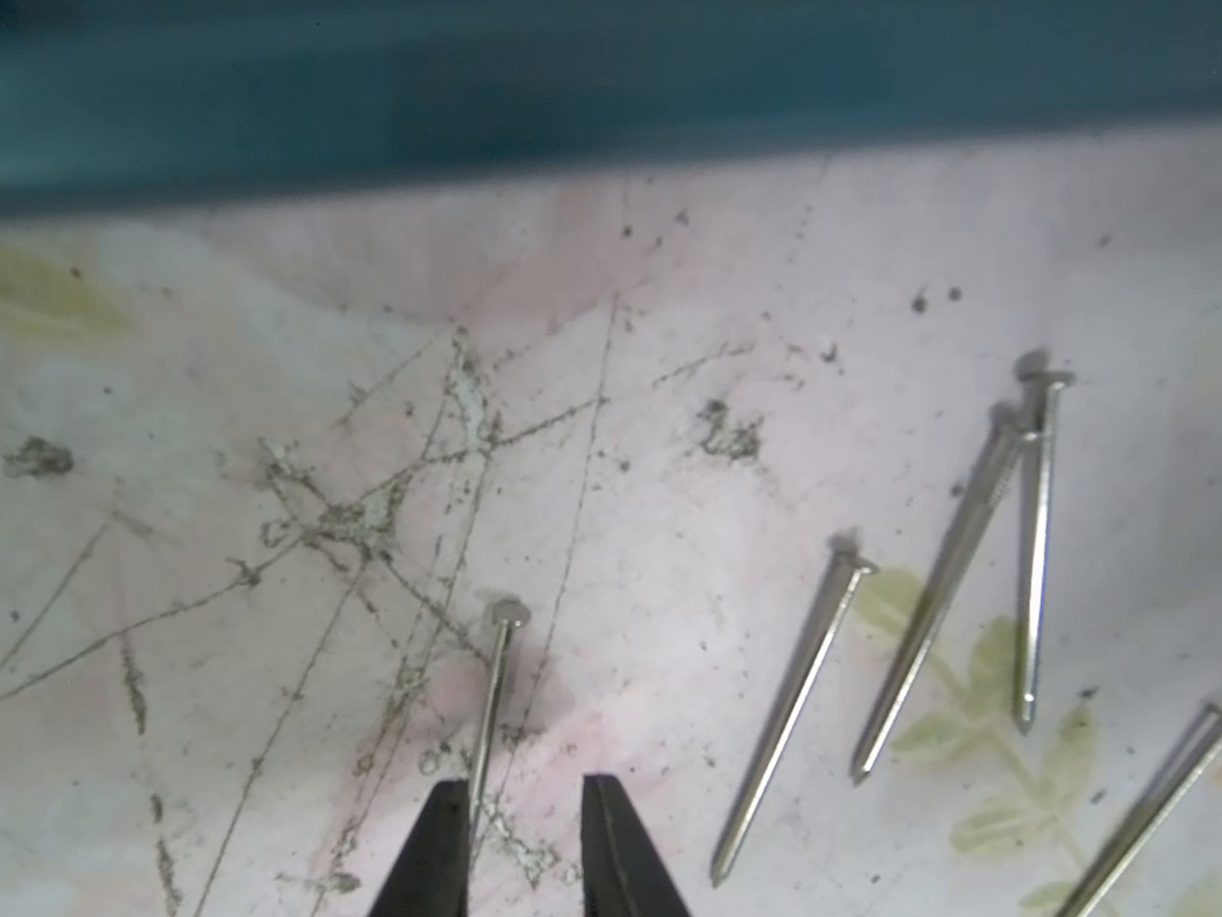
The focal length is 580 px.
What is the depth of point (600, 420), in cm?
9.8
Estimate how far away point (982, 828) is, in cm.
13.2
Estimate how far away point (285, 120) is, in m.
0.081
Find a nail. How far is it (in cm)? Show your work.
Position in the image: (847, 568)
Endpoints: (715, 850), (858, 554)
Apparent size = √((858 - 715)² + (850 - 554)²) = 329 px
Actual size ≈ 6.7 cm
Depth = focal length · actual size / apparent size = 580 · 6.7 / 329 = 11.8 cm
